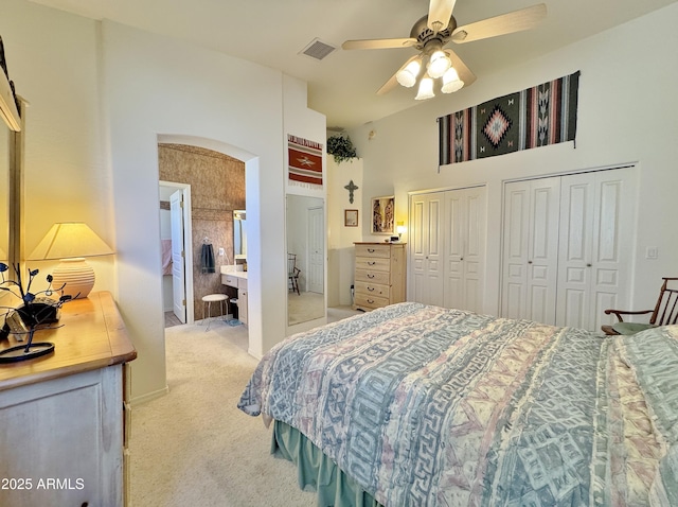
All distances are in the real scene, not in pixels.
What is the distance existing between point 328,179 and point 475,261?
2771mm

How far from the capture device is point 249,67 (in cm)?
302

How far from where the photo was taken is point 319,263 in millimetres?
3863

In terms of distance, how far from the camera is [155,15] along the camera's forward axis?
2.33 meters

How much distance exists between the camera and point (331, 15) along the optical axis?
2416 millimetres

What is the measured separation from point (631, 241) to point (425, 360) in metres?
2.81

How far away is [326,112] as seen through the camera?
463 centimetres

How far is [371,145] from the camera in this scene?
518 centimetres

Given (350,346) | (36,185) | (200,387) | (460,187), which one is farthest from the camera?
(460,187)

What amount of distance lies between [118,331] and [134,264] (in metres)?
1.27

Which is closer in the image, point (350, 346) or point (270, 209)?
point (350, 346)

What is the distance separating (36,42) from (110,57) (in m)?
0.42

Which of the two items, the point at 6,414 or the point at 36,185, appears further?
the point at 36,185

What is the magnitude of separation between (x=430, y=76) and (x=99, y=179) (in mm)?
2664

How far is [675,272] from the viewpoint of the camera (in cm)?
258

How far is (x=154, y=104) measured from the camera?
2469 millimetres

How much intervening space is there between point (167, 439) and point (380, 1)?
3.53 meters

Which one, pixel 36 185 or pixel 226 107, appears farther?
pixel 226 107

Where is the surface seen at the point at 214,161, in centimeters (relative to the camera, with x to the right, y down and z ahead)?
(-196, -144, 461)

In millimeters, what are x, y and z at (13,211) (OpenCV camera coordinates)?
(-1911, -245, 1720)

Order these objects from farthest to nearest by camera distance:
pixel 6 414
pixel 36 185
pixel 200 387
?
pixel 200 387 > pixel 36 185 > pixel 6 414

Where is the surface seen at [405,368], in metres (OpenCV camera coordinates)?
(0.30, 0.52, 1.34)

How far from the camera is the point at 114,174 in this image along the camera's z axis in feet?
7.58
